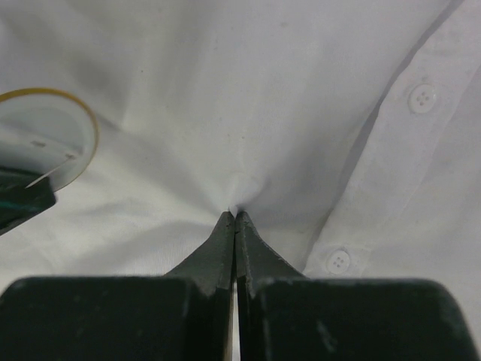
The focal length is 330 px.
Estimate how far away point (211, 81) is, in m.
0.148
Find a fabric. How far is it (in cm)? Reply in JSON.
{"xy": [241, 92], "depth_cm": 14.7}
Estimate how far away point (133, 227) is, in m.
0.162
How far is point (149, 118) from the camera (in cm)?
15.4
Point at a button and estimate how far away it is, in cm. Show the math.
Position in the image: (422, 97)
Endpoints: (422, 84), (422, 113)
Apparent span = 113 - 84 = 29 px
True span ≈ 1.2 cm
Distance from the camera = focal length · true span / apparent span = 330 · 1.2 / 29 = 13.7 cm
